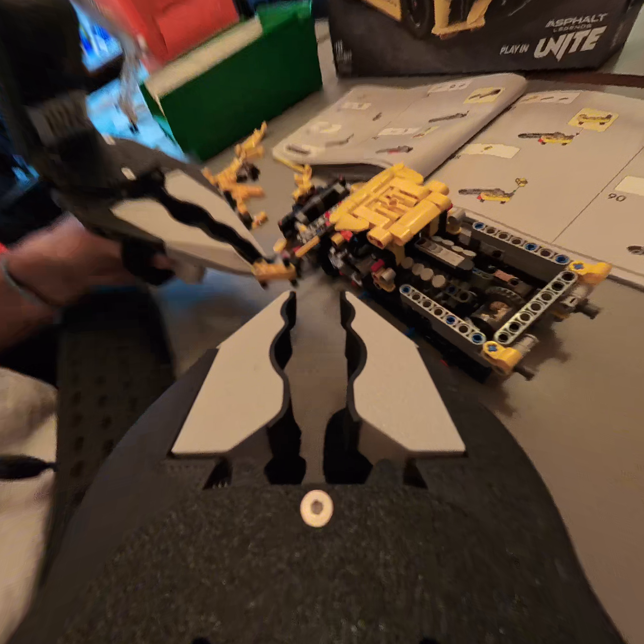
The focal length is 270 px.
In terms of distance from the camera, by what margin does the green bin at pixel column 237, row 87 exceed the open instruction booklet at pixel column 522, row 146 in meters? No need to be exact. Number only. 0.18
In terms of distance from the camera, by what margin does the surface at column 642, row 116 exceed the sub-assembly at pixel column 275, row 271 in meters? No need to be exact. Number only. 0.05
In terms of distance from the camera, by what margin does the surface at column 479, row 354 exceed the surface at column 409, row 433 in meters? No need to be exact. Number only. 0.07
